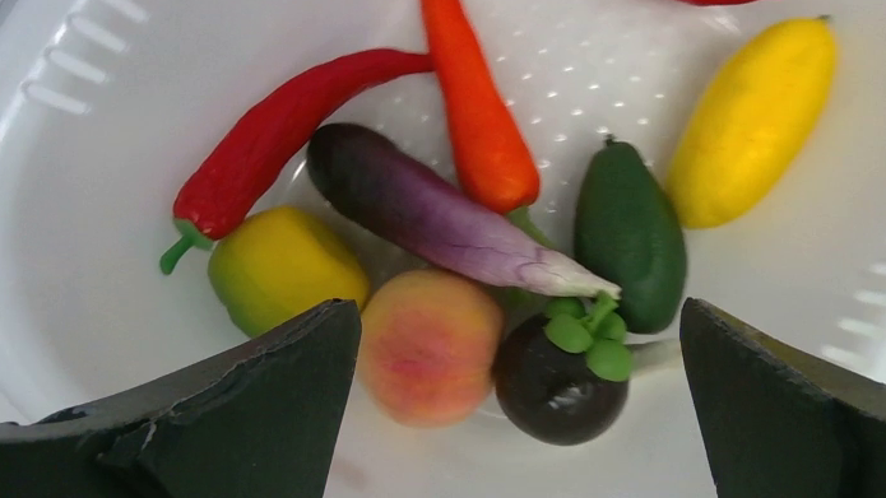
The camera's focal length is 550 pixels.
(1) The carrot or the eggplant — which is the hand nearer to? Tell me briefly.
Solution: Looks like the eggplant.
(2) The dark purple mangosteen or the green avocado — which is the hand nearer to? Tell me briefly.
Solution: Looks like the dark purple mangosteen.
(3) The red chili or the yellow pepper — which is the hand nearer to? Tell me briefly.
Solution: Looks like the yellow pepper.
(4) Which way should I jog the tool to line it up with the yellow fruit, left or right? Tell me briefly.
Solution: Easy: right.
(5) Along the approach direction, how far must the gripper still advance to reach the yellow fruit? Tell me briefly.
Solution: 0.139 metres.
